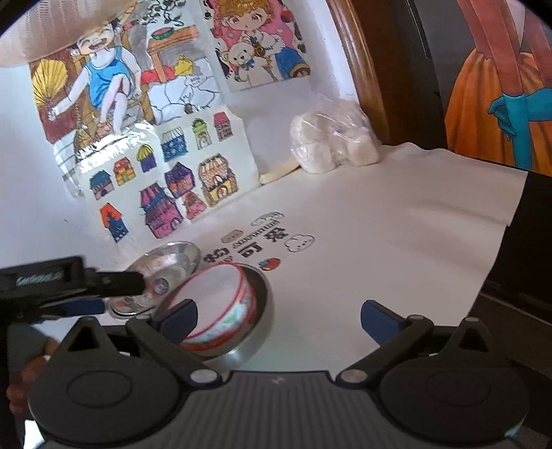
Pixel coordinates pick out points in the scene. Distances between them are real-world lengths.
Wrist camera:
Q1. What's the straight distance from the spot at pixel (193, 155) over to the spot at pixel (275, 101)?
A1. About 24.1 centimetres.

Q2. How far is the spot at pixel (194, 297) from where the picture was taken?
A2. About 22.5 centimetres.

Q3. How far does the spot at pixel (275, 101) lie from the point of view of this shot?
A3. About 55.7 centimetres.

